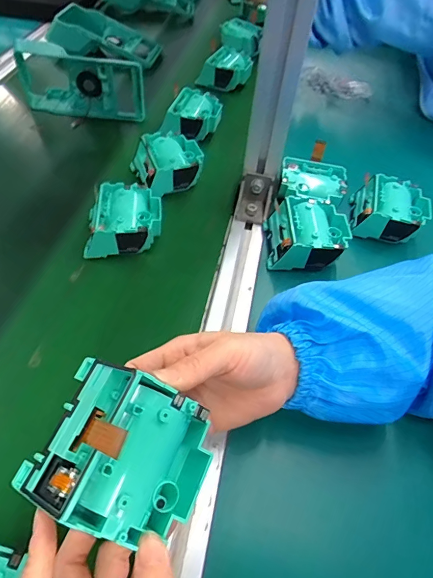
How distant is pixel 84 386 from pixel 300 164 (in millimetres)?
363

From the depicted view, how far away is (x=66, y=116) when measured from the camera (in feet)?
1.93

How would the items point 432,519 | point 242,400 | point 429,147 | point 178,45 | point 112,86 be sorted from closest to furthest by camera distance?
point 242,400 → point 432,519 → point 112,86 → point 429,147 → point 178,45

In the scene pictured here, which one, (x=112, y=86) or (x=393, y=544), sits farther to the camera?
(x=112, y=86)

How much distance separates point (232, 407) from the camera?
26.7cm

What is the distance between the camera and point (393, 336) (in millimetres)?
285

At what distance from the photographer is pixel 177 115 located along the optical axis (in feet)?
1.76

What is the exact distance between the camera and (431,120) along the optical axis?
638 mm

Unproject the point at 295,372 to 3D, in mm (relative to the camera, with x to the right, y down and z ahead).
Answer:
(54, 57, 271)

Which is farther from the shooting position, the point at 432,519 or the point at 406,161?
the point at 406,161

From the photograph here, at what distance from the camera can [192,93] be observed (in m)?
0.57

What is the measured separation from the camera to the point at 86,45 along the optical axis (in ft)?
2.27

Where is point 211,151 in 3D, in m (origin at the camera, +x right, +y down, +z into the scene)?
(-0.007, -0.191, 0.555)

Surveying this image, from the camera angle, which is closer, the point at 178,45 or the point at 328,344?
the point at 328,344

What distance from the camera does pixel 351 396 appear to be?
270mm

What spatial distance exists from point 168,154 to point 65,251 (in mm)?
165

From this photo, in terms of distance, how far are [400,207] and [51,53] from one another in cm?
49.7

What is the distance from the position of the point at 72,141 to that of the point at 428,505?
0.63 metres

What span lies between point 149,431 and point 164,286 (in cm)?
24.6

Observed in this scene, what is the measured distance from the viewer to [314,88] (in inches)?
26.62

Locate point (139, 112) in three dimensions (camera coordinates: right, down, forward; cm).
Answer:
(-11.4, -26.0, 58.8)

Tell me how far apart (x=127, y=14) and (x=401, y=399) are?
93.2cm

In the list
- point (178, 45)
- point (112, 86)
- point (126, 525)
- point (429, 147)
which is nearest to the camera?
point (126, 525)
